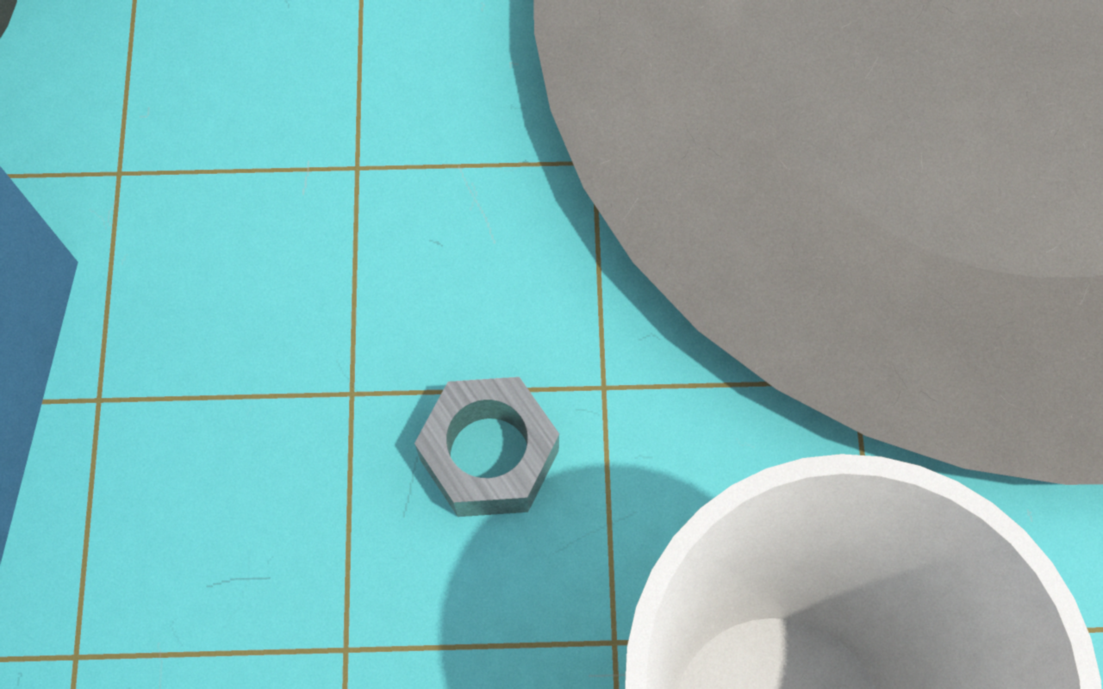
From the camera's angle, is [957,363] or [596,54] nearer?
[957,363]

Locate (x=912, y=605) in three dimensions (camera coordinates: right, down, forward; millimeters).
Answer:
(64, 46, 241)

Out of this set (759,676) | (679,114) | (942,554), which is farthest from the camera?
(679,114)

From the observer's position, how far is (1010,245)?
30.5 cm

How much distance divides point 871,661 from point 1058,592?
0.239ft

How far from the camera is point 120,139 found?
12.52 inches

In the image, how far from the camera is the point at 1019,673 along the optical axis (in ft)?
0.707

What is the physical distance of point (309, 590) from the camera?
28.3cm

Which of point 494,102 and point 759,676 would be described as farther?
point 494,102

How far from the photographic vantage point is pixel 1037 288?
0.300m

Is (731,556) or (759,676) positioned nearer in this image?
(731,556)

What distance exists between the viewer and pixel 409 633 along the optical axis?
28.0 cm

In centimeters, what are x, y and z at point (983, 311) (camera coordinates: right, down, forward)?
(9.3, -0.7, 29.5)

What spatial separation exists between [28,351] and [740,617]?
0.156 meters

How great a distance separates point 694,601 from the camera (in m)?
0.235

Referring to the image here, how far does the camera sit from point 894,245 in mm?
304

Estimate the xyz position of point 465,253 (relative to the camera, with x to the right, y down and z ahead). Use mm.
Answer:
(-19, -20, 308)

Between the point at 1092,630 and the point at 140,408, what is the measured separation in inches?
8.06

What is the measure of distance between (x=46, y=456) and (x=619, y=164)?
0.138 metres

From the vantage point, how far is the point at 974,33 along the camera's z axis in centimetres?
32.4

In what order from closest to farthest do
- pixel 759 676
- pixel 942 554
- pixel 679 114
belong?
pixel 942 554
pixel 759 676
pixel 679 114

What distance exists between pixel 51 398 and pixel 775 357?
155mm

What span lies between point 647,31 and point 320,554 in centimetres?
13.9
